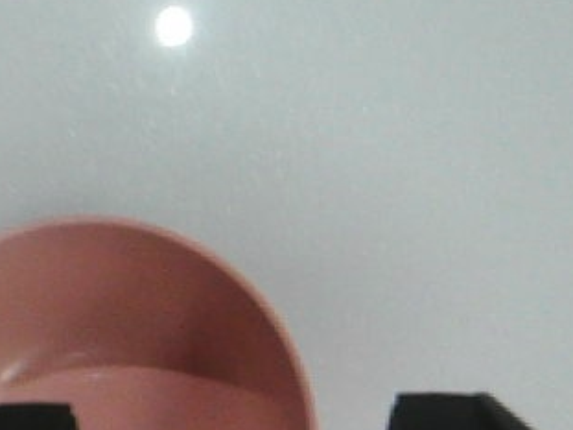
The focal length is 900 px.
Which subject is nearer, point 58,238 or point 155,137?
point 58,238

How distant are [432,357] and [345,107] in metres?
0.097

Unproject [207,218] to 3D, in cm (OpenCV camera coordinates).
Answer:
(-2.9, 0.1, 32.7)

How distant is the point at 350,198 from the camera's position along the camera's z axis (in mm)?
334

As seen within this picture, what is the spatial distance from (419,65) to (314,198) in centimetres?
6.8

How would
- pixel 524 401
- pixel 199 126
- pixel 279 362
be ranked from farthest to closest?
pixel 199 126
pixel 524 401
pixel 279 362

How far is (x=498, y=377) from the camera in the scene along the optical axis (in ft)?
1.045

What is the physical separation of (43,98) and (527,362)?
200 millimetres

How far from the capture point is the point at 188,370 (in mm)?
296

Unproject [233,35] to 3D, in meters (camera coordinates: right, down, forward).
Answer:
(-0.021, -0.069, 0.352)

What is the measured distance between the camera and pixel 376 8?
359 mm

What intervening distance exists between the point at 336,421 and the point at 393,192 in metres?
0.085

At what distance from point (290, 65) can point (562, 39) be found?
0.344ft

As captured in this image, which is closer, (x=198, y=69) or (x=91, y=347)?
(x=91, y=347)

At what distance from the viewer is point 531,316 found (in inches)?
12.83

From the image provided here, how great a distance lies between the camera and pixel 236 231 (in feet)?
1.070

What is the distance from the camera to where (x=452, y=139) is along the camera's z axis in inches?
13.55

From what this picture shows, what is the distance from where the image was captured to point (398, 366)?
31.6 centimetres

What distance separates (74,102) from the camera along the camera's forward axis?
33.9cm

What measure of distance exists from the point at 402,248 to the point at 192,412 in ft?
0.313

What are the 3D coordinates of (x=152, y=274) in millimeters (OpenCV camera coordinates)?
(-41, 18, 277)

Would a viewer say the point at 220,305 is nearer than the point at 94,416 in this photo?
Yes

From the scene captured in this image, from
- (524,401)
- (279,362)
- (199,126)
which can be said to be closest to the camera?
(279,362)
